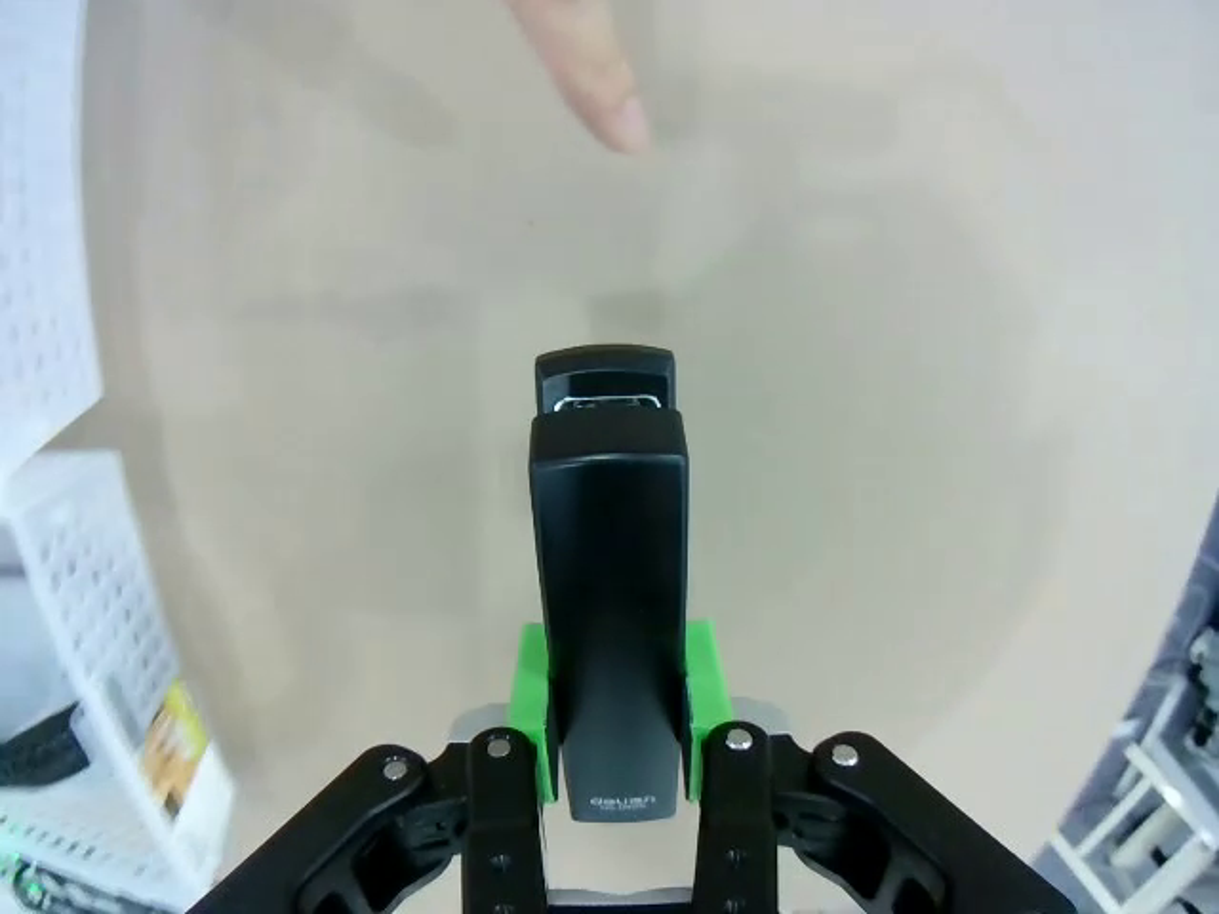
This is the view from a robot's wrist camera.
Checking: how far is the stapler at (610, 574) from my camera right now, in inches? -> About 4.5 in.
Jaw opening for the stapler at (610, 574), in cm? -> About 2.5 cm.
